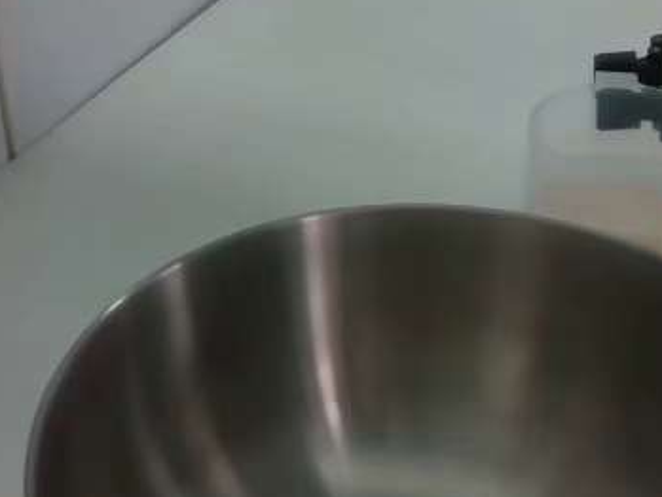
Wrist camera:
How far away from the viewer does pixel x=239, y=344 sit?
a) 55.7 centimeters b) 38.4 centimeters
b

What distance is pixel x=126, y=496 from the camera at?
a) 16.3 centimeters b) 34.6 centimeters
b

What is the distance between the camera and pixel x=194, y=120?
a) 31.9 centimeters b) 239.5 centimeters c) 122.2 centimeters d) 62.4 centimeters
d

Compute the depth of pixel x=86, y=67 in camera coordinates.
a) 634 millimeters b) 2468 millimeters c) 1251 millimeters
a

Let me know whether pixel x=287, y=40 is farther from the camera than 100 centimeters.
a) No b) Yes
a

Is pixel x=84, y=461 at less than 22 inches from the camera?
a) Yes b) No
a

